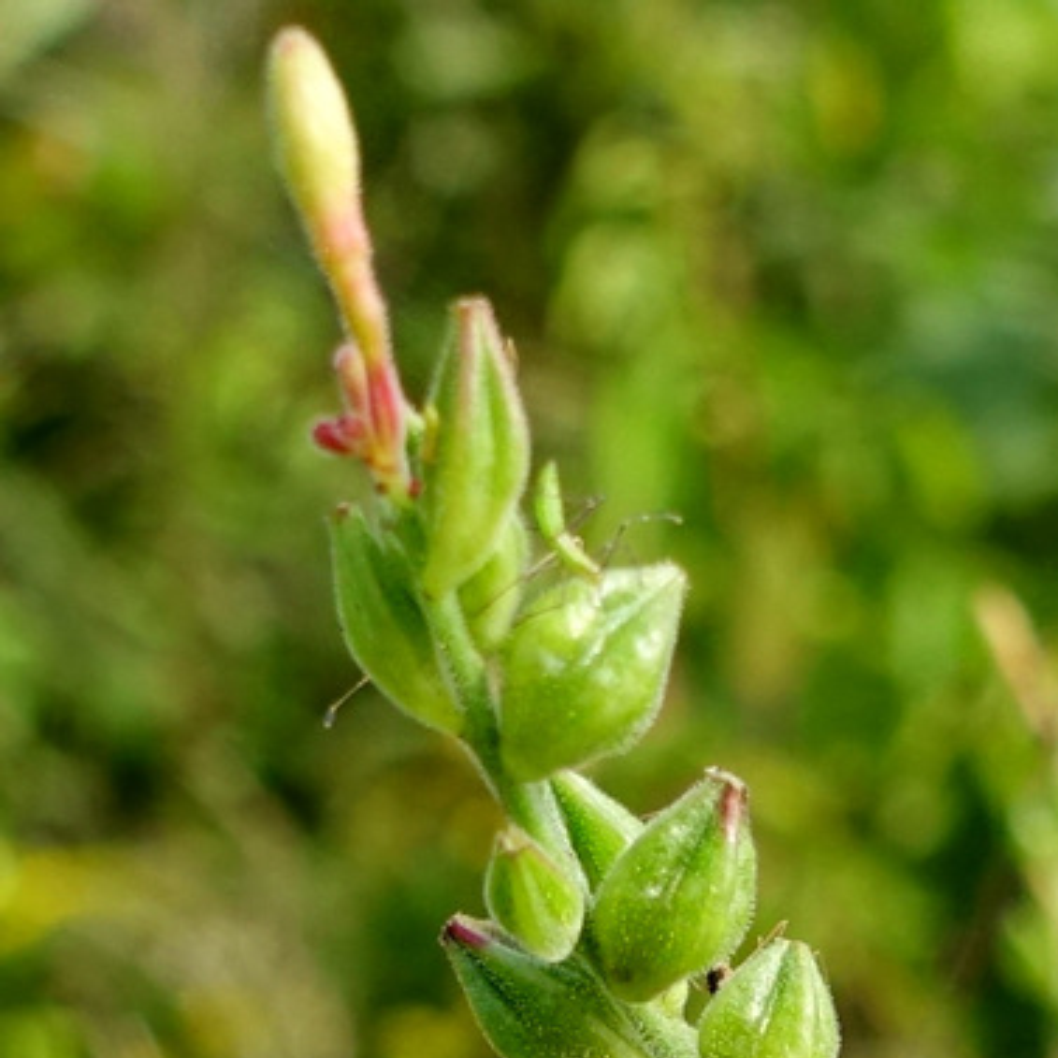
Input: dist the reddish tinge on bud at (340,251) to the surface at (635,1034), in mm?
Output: about 24 mm
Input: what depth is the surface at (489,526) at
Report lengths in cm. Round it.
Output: about 9 cm
